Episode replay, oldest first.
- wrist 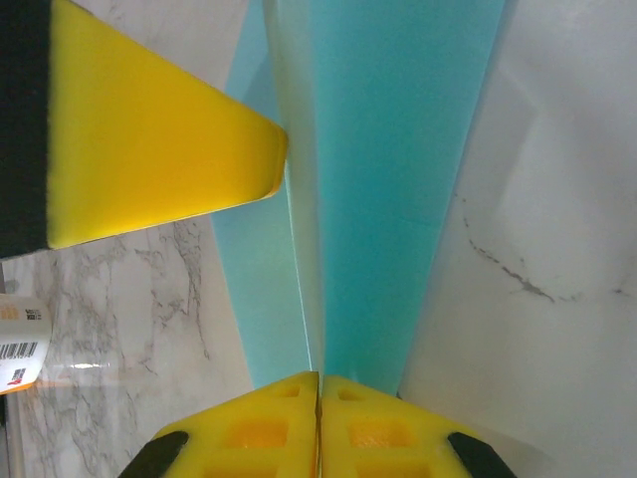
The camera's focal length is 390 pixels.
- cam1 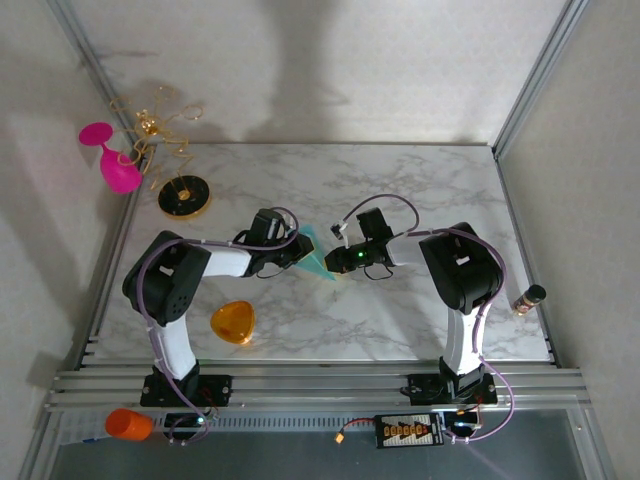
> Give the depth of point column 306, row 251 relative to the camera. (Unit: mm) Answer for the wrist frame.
109 mm
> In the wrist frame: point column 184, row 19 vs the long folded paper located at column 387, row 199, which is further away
point column 184, row 19
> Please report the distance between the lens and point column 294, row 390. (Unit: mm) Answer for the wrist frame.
81 mm
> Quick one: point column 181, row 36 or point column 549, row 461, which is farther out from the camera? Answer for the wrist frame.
point column 181, row 36
